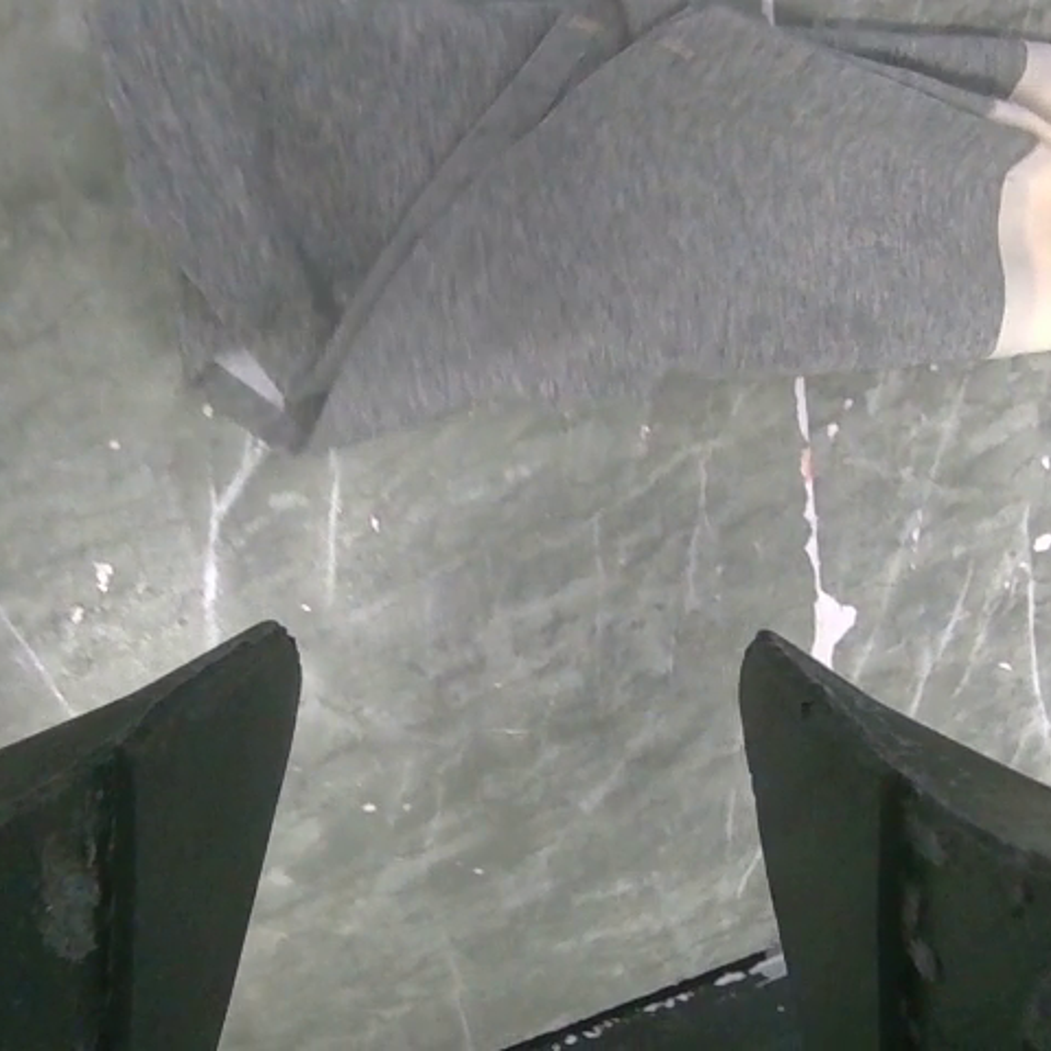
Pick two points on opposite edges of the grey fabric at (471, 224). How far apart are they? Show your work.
Physical size ≈ 22.1 cm
Opposite edges: (149, 224), (995, 224)
Size in the image = 995 - 149 = 846 px
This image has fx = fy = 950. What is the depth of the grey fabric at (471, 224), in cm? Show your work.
Distance from the camera = focal length * physical size / size in the image = 950 * 22.1 / 846 = 24.8 cm
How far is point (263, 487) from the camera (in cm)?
23.7
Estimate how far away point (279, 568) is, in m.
0.246
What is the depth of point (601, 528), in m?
0.268
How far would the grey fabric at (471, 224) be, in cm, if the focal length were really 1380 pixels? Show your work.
Distance from the camera = focal length * physical size / size in the image = 1380 * 22.1 / 846 = 36.0 cm
